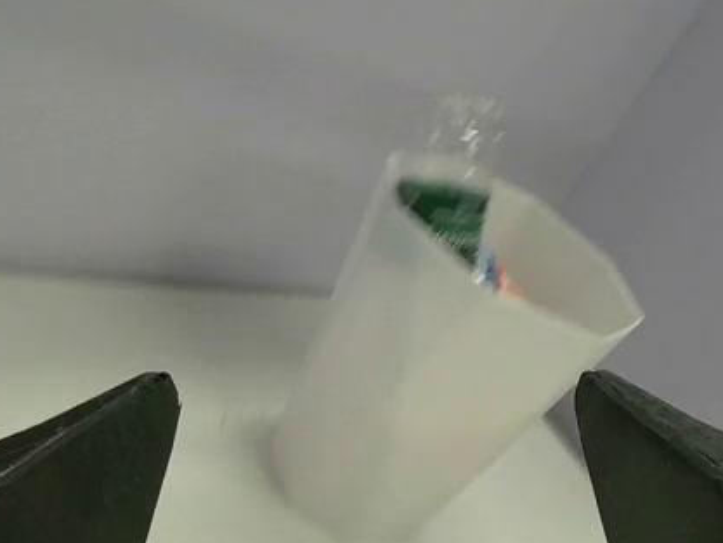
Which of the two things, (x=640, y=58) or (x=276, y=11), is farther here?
(x=640, y=58)

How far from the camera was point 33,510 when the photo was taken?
0.095 m

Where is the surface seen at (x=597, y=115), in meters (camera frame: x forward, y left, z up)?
(0.855, -0.299, 0.198)

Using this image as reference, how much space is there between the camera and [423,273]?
1.301 feet

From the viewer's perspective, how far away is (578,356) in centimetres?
41.6

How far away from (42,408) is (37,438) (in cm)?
48.4

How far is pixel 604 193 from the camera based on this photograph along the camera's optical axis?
88.9cm

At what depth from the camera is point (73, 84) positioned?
0.560 metres

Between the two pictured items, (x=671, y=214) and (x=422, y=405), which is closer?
(x=422, y=405)

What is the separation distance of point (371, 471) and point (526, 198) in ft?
0.846

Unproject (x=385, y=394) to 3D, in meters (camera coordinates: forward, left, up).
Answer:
(0.442, -0.016, -0.081)

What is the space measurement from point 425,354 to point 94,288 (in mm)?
400

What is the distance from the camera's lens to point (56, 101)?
1.849 feet

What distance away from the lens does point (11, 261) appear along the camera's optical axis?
2.086 feet

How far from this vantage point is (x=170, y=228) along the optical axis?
0.690 m

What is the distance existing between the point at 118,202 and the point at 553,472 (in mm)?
567

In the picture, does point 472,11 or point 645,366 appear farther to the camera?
point 645,366

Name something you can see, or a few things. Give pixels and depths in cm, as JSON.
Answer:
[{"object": "green bottle", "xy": [444, 207], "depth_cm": 45.2}, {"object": "bin", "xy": [422, 387], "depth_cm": 42.9}]
